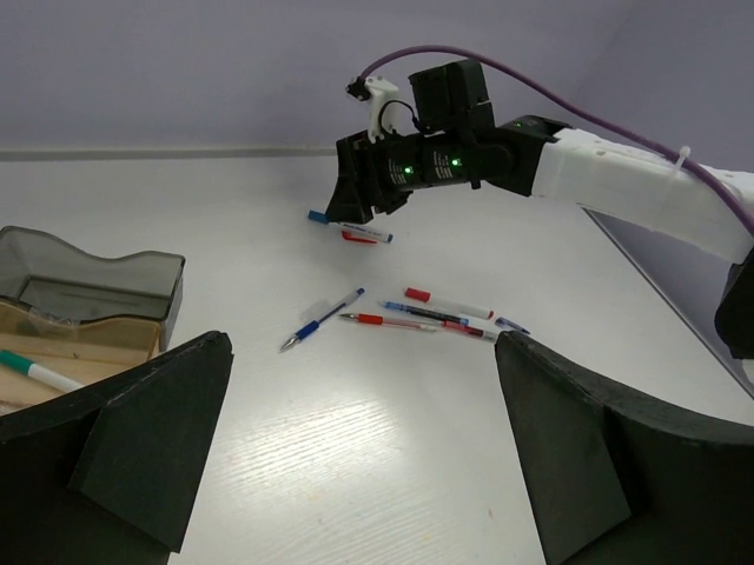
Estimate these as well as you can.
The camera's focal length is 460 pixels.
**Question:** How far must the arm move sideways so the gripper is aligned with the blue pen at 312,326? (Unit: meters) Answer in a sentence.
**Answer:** The sideways correction needed to align the end effector with the blue pen at 312,326 is 0.069 metres to the left.

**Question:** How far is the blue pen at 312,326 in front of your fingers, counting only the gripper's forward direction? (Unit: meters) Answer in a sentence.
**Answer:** The gripper's remaining advance to be level with the blue pen at 312,326 is 0.211 metres.

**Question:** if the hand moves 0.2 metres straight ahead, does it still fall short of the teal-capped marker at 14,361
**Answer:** No

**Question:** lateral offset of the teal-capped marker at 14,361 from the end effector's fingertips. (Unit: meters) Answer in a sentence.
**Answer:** The left/right gap between the gripper fingers and the teal-capped marker at 14,361 measures 0.313 metres to the left.

